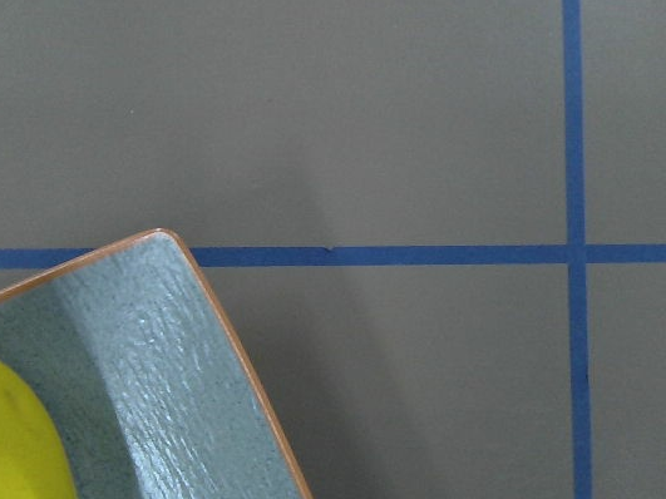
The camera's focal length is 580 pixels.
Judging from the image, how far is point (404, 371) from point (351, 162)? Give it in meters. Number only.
0.118
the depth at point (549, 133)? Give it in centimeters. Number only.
33.0
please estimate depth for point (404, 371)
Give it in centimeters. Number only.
31.5
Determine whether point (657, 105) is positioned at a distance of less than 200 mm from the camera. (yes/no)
No.
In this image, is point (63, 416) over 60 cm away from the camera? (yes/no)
No.
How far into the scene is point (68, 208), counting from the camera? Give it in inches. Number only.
12.2
